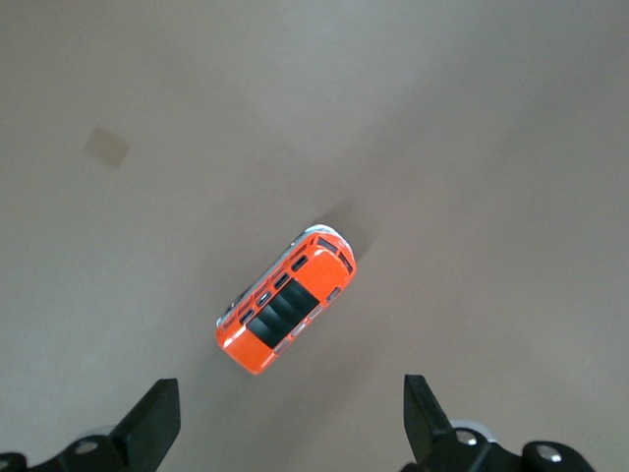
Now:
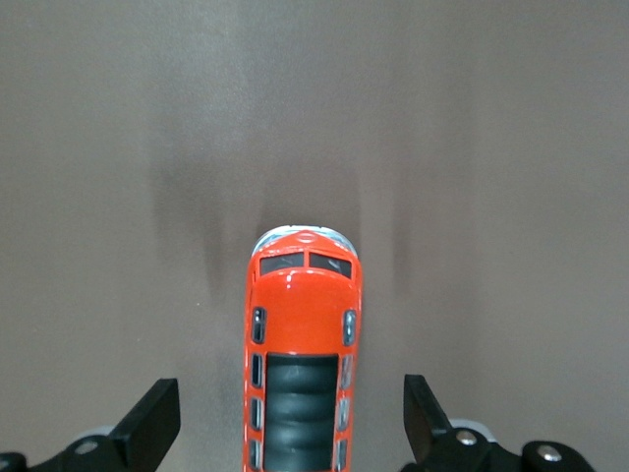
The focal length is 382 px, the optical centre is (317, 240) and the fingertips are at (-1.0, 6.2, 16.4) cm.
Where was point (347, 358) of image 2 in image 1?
[321, 306]
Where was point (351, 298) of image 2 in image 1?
[343, 283]
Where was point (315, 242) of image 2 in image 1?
[344, 248]
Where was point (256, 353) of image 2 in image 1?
[287, 273]
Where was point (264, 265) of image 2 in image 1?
[319, 240]
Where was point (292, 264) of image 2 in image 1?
[331, 249]
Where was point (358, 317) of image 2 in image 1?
[339, 292]
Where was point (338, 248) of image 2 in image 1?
[351, 258]
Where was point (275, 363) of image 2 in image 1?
[292, 284]
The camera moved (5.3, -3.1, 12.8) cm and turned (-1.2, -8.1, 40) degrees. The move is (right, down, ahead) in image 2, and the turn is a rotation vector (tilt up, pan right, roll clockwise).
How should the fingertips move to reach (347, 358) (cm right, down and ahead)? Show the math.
Match in image 1: (321, 306)
Lens distortion: small
Corrected for the turn = (321, 306) rotated by (1.2, 8.1, -40) degrees = (411, 263)
Disparity in y = 263 - 358 = -95 px
Pixels from centre = 263 - 240 = 23 px
Depth = (focal length × move down - pixels from centre × move ahead) / disparity = (382 × (-3.1) - 23 × 12.8) / (-95) = (-1184.2 - 294.4) / (-95) = -1478.6 / (-95) = 15.6 cm
Right of the camera = (x - centre x) × depth / focal length = (347 - 317) × 15.6 / 382 = 1.2 cm
Down from the camera = (y - centre y) × depth / focal length = (358 - 240) × 15.6 / 382 = 4.8 cm
Offset = (right, down, depth) - fingertips = (1.2, 4.8, 15.6) - (-1.0, 6.2, 16.4) = (2.2, -1.4, -0.8) cm
Between the fingers? maybe
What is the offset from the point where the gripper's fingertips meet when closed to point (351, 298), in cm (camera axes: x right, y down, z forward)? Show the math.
Match in image 1: (343, 283)
Lens distortion: small
Corrected for the turn = (343, 283) rotated by (1.2, 8.1, -40) degrees = (413, 231)
Disparity in y = 231 - 298 = -67 px
Pixels from centre = 231 - 240 = -9 px
Depth = (focal length × move down - pixels from centre × move ahead) / disparity = (382 × (-3.1) - (-9) × 12.8) / (-67) = (-1184.2 - (-115.2)) / (-67) = -1069 / (-67) = 16.0 cm
Right of the camera = (x - centre x) × depth / focal length = (351 - 317) × 16.0 / 382 = 1.4 cm
Down from the camera = (y - centre y) × depth / focal length = (298 - 240) × 16.0 / 382 = 2.4 cm
Offset = (right, down, depth) - fingertips = (1.4, 2.4, 16.0) - (-1.0, 6.2, 16.4) = (2.4, -3.8, -0.4) cm
Between the fingers? no
